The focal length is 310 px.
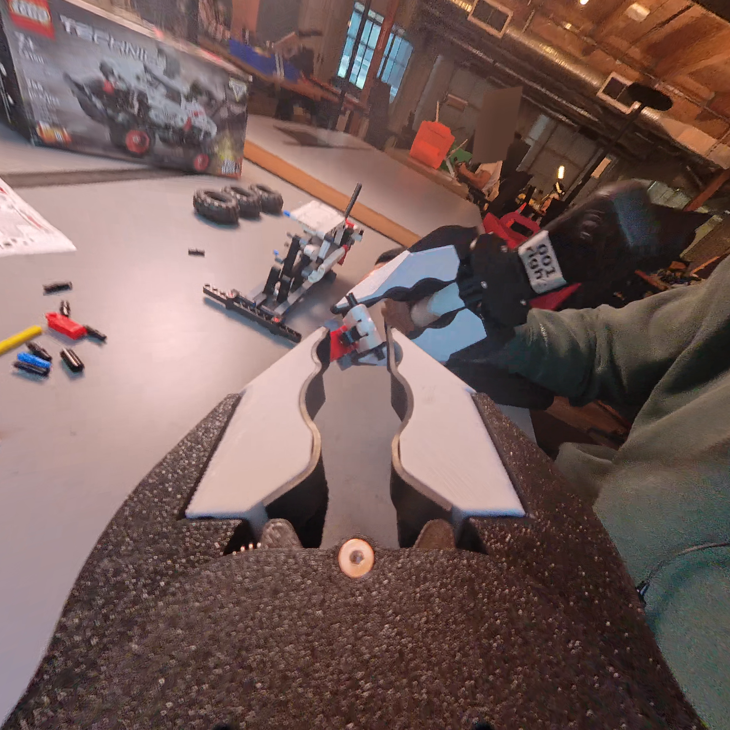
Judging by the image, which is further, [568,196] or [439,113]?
[568,196]

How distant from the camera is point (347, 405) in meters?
0.264

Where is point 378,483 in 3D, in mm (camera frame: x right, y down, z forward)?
(10, 86, 222)

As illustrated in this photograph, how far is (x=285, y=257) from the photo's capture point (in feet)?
1.073

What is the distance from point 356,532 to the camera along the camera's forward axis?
19.1 cm

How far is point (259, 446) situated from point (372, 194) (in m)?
0.789

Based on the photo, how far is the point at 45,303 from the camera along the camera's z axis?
218 mm

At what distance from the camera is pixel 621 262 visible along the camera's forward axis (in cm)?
17.0

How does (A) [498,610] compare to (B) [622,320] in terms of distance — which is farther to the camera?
(B) [622,320]

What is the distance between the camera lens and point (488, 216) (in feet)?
3.962

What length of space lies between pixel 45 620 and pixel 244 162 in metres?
0.733

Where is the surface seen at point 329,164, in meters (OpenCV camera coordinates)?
(-0.092, -0.515, 0.786)

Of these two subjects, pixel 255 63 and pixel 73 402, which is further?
pixel 255 63

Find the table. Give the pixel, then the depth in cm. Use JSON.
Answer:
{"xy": [138, 395], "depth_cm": 19.7}

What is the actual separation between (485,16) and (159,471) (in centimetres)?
733.7

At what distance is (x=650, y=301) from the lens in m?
0.324

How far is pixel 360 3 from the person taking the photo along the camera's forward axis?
4.057 m

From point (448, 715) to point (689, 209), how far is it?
744.6cm
